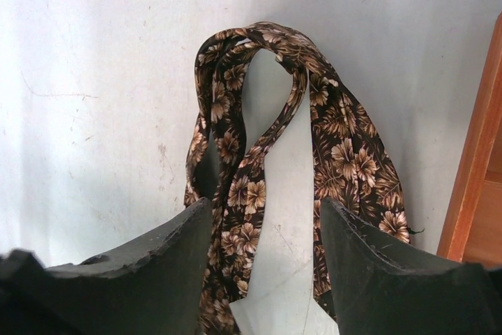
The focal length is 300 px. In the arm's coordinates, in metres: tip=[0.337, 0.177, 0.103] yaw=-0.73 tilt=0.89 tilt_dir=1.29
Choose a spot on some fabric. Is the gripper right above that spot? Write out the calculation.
Fabric: pixel (356, 178)
Spot straight below the gripper: (322, 179)
Gap right in the image ≈ 0.026 m
Gap up in the image ≈ 0.003 m
Image right, in the arm's axes = (cos(yaw), sin(yaw)) = (cos(-0.73), sin(-0.73)) = (0.745, -0.667)
Image up, in the arm's axes = (-sin(yaw), cos(yaw)) = (0.667, 0.745)
Move = gap right × image right + gap up × image up = 0.026 × (0.745, -0.667) + 0.003 × (0.667, 0.745) = (0.021, -0.015) m
Target = tip + move = (0.337, 0.177) + (0.021, -0.015) = (0.358, 0.162) m
Distance to move = √(0.021² + (-0.015)²) = 0.026 m
Lined up (within 0.02 m)? 0.026 ≥ 0.02, so no
